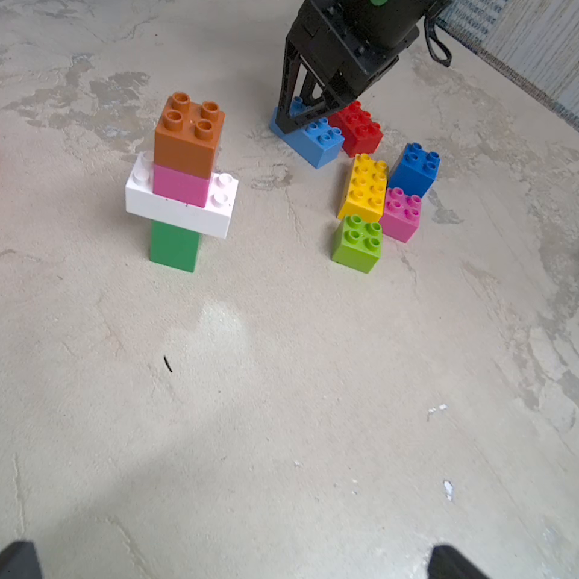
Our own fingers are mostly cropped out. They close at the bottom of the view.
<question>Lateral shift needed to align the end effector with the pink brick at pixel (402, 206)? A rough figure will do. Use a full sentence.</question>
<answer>The arm's lateral step to align the jaws with the pink brick at pixel (402, 206) is 14 cm to the right.</answer>
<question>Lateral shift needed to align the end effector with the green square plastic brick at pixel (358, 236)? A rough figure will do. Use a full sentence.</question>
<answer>The arm's lateral step to align the jaws with the green square plastic brick at pixel (358, 236) is 9 cm to the right.</answer>
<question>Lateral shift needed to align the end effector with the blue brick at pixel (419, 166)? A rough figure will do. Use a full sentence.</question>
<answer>The arm's lateral step to align the jaws with the blue brick at pixel (419, 166) is 15 cm to the right.</answer>
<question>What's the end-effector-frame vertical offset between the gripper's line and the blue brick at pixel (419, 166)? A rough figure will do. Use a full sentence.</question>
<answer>The TCP, moving up or down in the tool frame to center on the blue brick at pixel (419, 166), needs to go 5 cm up.</answer>
